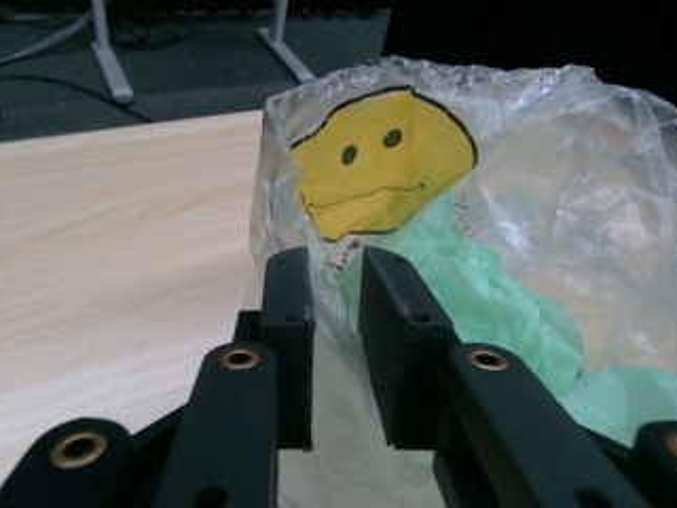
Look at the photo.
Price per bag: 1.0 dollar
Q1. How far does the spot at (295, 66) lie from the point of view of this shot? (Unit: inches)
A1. roughly 76.8 inches

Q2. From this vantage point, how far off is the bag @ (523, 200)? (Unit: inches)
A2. roughly 8.0 inches

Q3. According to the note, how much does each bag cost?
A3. Each bag costs 1.0 dollar.

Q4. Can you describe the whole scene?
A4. A translucent plastic bag with a yellow face printed on it sits on a pale wood-look tabletop, with crumpled light green material beside the face. The black jaws of a gripper extend from the bottom of the view toward it. Behind the table there is a dark floor with light-coloured metal legs and some cables.

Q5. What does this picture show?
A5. A black two-jaw gripper reaches toward a crumpled, see-through plastic bag with a yellow smiley-face design and some green material on a light wooden table.

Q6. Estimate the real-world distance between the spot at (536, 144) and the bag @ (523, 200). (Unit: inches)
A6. roughly 0.9 inches

